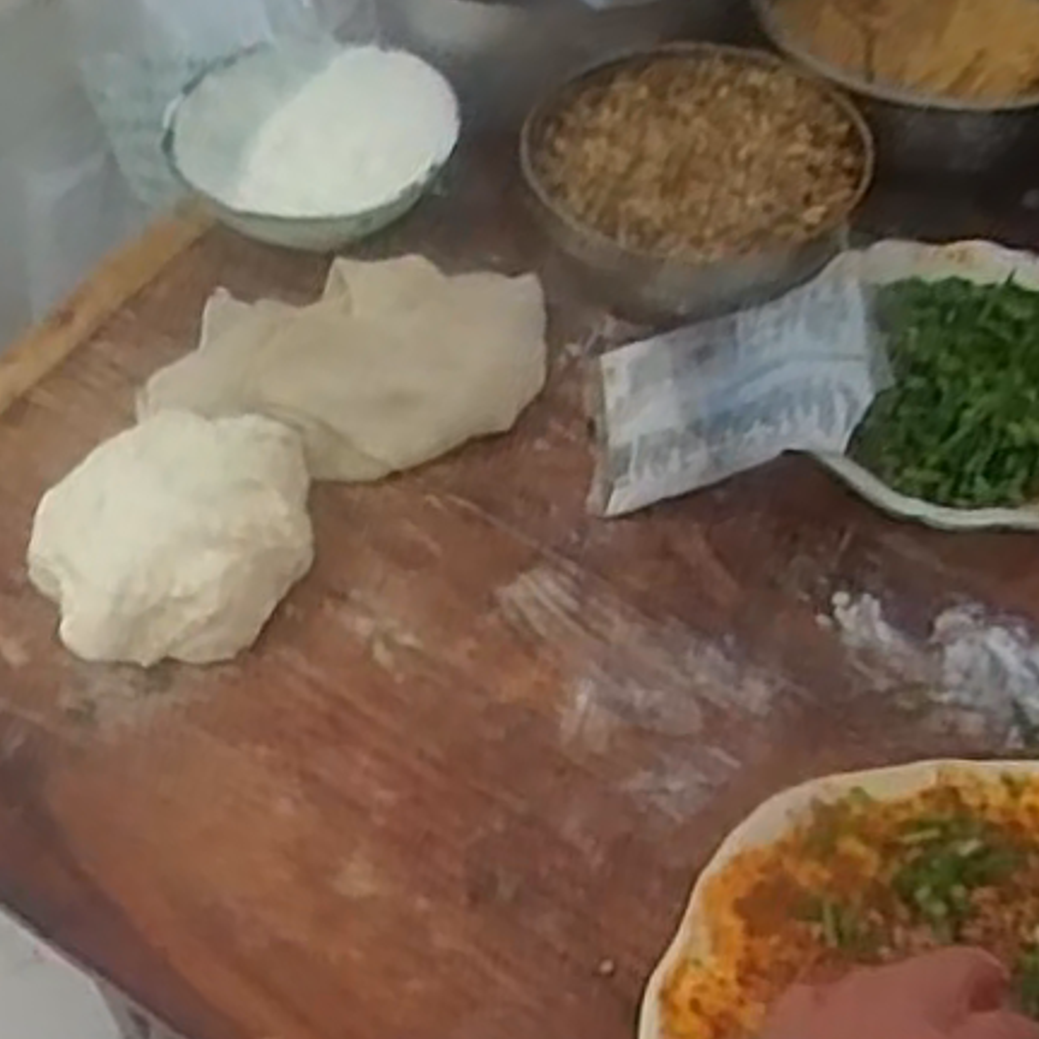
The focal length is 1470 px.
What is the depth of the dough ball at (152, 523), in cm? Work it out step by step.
Edge pixels: (27, 543), (314, 541)
Physical size ≈ 14.7 cm
Size in pixels = sqrt((314 - 27)^2 + (543 - 541)^2) = 287 px
Depth = focal length * physical size / size in pixels = 1470 * 14.7 / 287 = 75.3 cm
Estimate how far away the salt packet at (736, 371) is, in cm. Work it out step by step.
Edge pixels: (595, 425), (881, 344)
Physical size ≈ 15.6 cm
Size in pixels = sqrt((881 - 595)^2 + (425 - 344)^2) = 297 px
Depth = focal length * physical size / size in pixels = 1470 * 15.6 / 297 = 77.2 cm
